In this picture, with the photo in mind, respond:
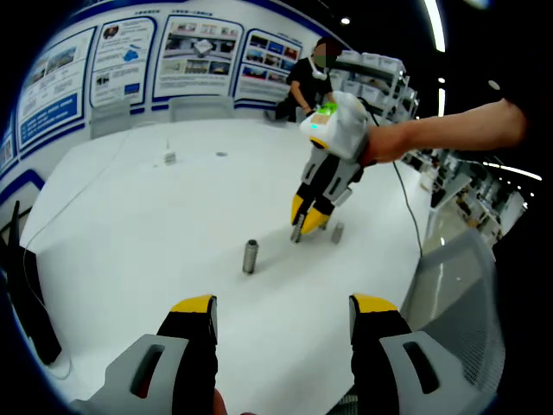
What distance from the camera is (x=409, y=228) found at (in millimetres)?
436

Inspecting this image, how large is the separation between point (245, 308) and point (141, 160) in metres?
0.508

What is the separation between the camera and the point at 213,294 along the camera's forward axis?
0.200m

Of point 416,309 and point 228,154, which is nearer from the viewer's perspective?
point 416,309

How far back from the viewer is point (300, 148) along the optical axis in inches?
30.49

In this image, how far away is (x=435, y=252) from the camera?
0.307m

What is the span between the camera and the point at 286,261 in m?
0.268

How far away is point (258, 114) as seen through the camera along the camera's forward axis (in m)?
2.373

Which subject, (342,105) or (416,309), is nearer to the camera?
(342,105)

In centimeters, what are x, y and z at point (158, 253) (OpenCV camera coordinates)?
(-17.6, 6.1, 21.9)

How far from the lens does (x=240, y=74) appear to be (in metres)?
1.792

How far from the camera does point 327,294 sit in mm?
234

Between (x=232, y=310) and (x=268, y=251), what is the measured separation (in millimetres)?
111

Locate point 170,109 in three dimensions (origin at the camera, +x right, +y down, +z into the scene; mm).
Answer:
(-614, -575, 778)

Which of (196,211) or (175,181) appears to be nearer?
(196,211)

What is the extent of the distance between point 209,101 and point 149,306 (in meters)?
1.113

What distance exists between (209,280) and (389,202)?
576 millimetres
